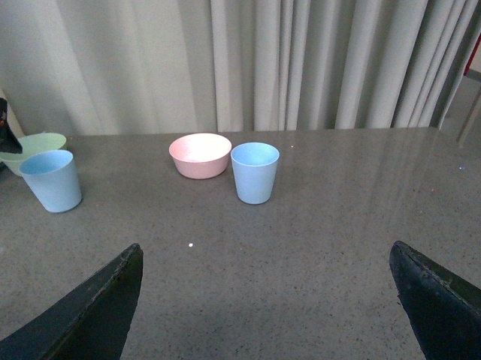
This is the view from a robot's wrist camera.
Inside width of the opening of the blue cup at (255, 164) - 6.8cm
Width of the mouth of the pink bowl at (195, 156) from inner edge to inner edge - 11.9cm
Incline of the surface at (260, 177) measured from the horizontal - 81°
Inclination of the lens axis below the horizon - 32°
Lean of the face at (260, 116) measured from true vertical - 5°
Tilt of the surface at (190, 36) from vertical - 5°
